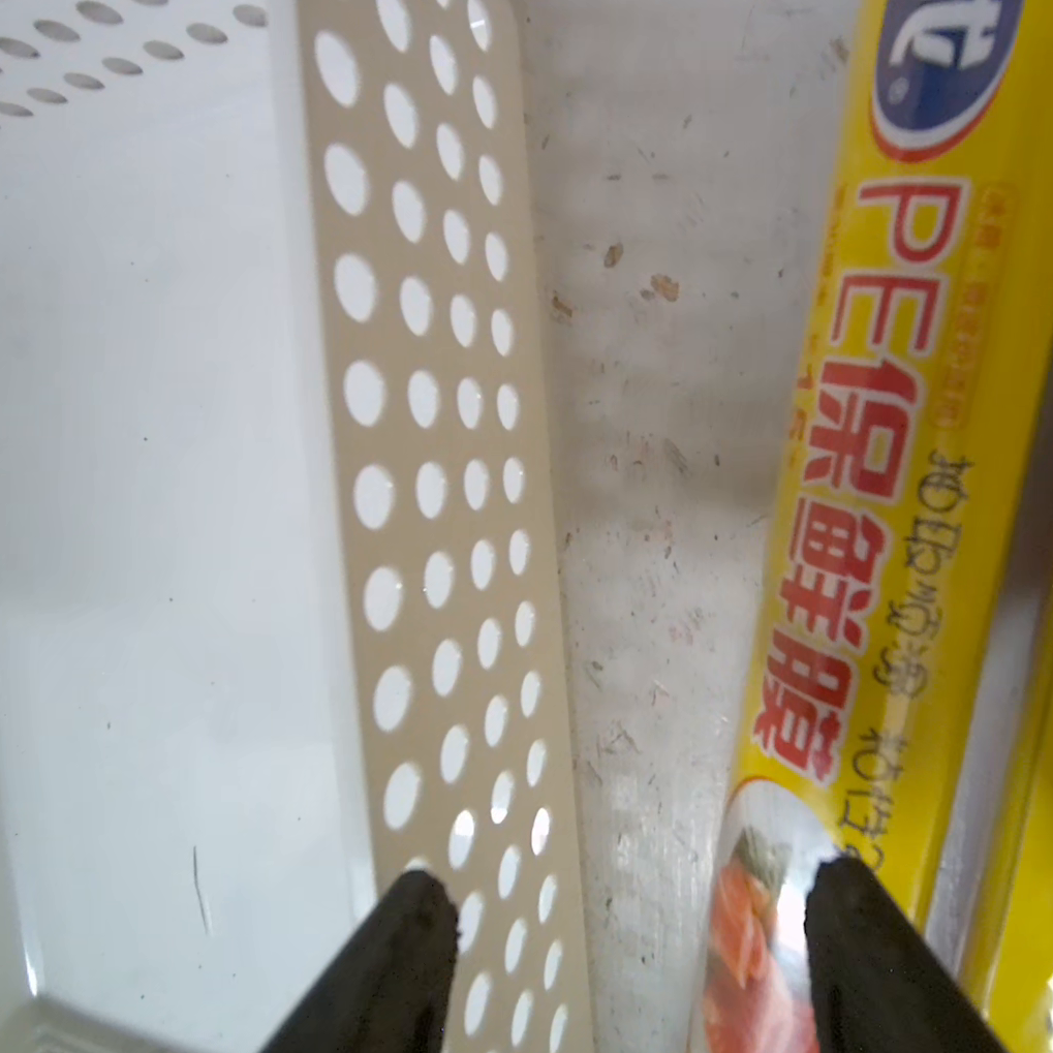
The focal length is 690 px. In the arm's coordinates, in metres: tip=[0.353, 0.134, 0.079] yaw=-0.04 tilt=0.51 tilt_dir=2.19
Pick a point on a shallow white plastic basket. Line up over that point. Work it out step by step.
Shallow white plastic basket: at (88, 587)
Spot straight below the gripper: (714, 733)
Error right in the picture ≈ -0.206 m
Error up in the picture ≈ 0.019 m
Picture right, in the arm's axes = (cos(yaw), sin(yaw)) = (cos(-0.04), sin(-0.04)) = (0.999, -0.040)
Picture up, in the arm's axes = (-sin(yaw), cos(yaw)) = (0.040, 0.999)
Move = error right * picture right + error up * picture up = -0.206 * (0.999, -0.040) + 0.019 * (0.040, 0.999) = (-0.205, 0.027) m
Target = tip + move = (0.353, 0.134) + (-0.205, 0.027) = (0.148, 0.161) m
Distance to move = sqrt((-0.205)^2 + 0.027^2) = 0.207 m
Lined up before the move (within 0.02 m)? 0.207 >= 0.02, so no
